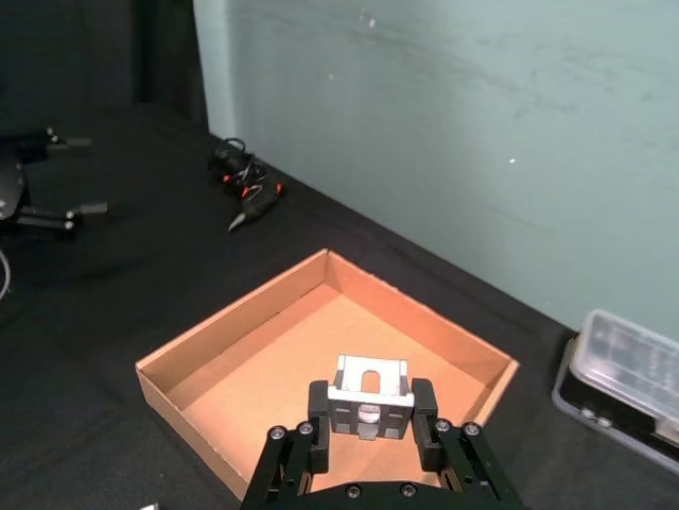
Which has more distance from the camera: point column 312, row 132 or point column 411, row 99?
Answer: point column 312, row 132
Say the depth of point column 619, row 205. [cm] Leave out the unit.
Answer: 58.5
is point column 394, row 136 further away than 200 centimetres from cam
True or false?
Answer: False.
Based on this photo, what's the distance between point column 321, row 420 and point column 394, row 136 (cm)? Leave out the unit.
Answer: 71.9
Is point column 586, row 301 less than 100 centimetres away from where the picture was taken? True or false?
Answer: True.
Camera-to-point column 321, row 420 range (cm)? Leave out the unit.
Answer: 14.4
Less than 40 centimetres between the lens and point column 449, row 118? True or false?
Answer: False.
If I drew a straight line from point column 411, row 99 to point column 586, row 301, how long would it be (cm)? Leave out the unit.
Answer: 45.0
